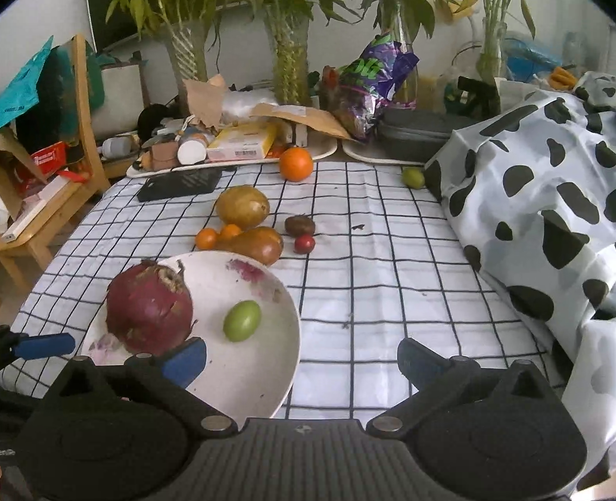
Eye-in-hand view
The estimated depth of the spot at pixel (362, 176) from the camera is 17.0 inches.
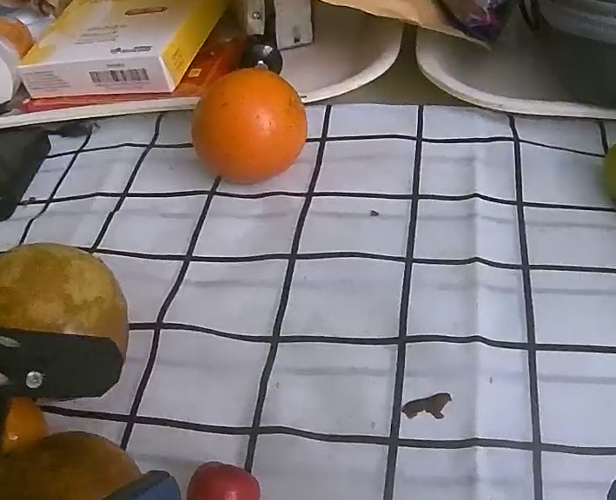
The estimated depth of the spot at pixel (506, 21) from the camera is 13.0 inches.
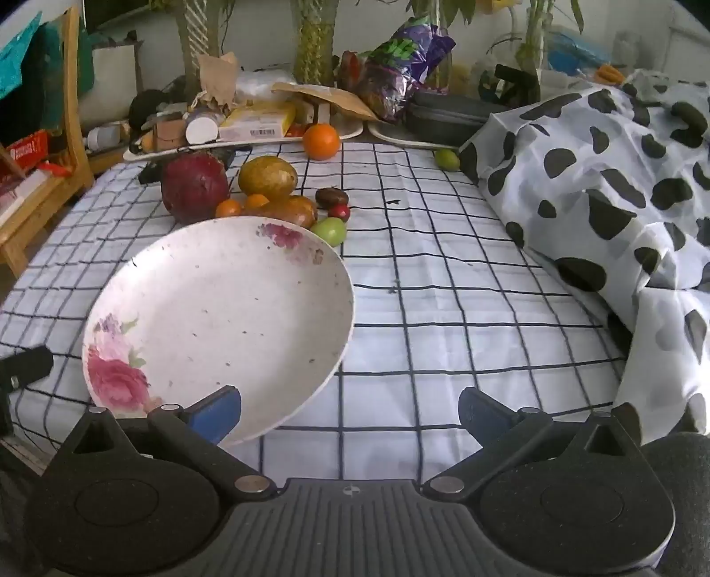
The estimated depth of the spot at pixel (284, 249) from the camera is 10.6 inches.
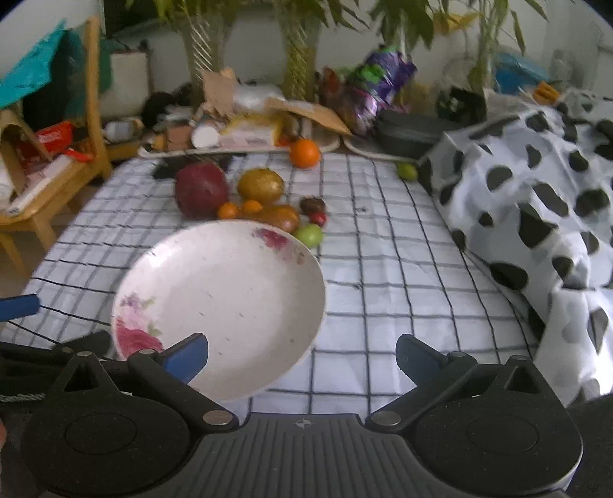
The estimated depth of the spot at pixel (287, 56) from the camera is 19.8 inches.
